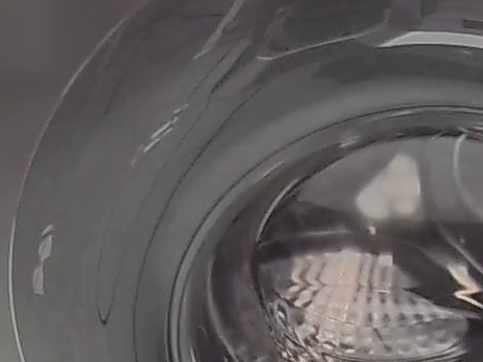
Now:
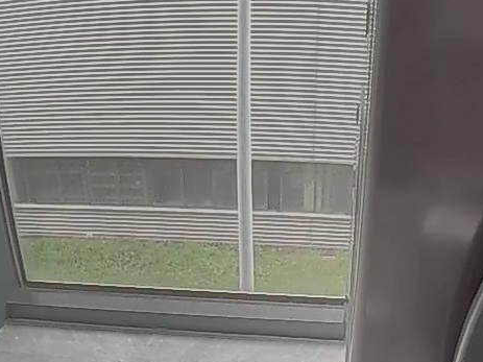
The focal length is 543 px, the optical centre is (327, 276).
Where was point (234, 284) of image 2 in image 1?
hidden
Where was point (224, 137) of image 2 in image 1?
hidden
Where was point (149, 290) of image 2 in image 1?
hidden
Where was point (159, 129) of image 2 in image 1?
hidden
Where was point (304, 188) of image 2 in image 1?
hidden
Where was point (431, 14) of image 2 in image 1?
out of view
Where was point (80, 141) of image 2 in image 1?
out of view
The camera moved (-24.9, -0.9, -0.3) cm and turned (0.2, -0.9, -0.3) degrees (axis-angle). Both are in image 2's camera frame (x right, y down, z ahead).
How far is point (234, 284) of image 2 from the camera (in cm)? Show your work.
Match in image 1: hidden, so can't triangulate
Depth by eye: about 118.9 cm
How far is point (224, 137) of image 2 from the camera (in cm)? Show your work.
Match in image 1: hidden, so can't triangulate
Depth by eye: about 103.6 cm
